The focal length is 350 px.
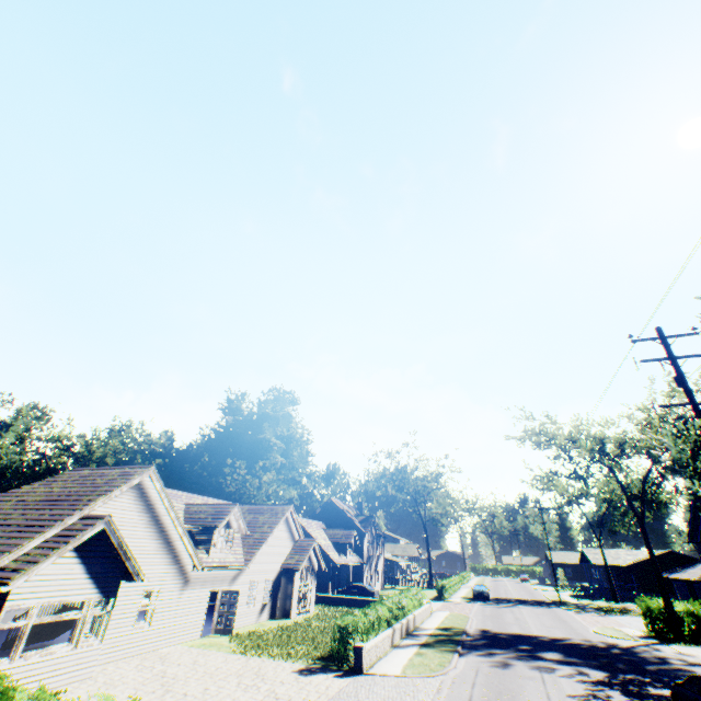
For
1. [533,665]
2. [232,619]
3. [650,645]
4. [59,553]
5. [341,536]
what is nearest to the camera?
[59,553]

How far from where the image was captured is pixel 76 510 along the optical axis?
14148 mm

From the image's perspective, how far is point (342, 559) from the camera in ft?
130

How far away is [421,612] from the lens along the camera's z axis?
1078 inches

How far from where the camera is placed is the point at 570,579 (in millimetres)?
76062

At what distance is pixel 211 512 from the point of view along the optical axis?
2302 cm

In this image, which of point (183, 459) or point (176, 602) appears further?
point (183, 459)

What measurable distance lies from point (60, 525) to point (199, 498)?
14.4 metres

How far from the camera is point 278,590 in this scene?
1065 inches

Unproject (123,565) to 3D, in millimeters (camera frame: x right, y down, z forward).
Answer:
(-9620, 9110, 14836)

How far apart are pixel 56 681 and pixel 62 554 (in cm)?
427

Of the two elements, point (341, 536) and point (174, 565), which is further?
point (341, 536)

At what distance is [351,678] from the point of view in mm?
14258

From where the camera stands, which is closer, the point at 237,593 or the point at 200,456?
the point at 237,593

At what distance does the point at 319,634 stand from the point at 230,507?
935 cm

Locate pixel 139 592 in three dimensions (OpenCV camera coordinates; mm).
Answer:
(-9954, 11402, 16547)

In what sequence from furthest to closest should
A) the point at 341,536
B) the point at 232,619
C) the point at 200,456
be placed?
the point at 200,456, the point at 341,536, the point at 232,619

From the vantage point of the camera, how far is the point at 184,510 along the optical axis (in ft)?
78.1

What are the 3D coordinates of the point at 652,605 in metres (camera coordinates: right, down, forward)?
(22.17, 18.71, 25.75)

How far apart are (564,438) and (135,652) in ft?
118

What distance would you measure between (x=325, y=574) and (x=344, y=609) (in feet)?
21.1

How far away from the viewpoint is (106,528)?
45.6ft

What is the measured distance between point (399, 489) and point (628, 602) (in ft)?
112
